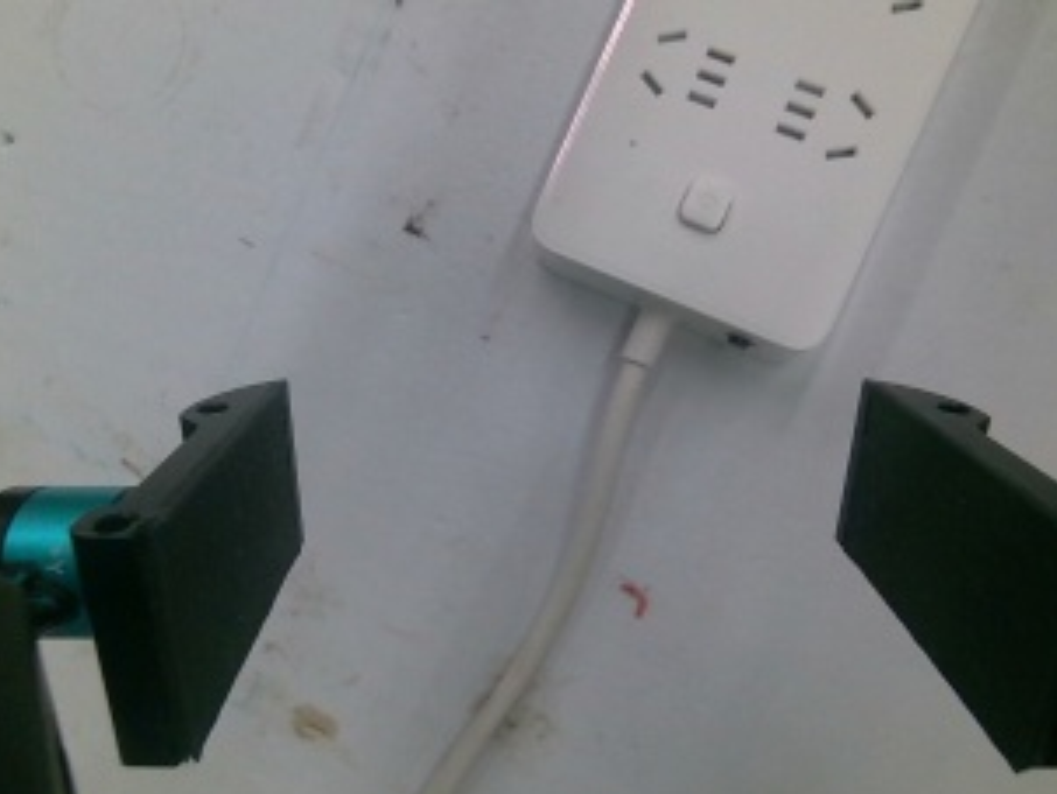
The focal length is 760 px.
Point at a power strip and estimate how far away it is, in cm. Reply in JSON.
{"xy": [757, 99], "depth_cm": 20.4}
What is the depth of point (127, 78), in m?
0.26
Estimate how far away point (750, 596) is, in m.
0.23
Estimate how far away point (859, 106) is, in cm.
20.1
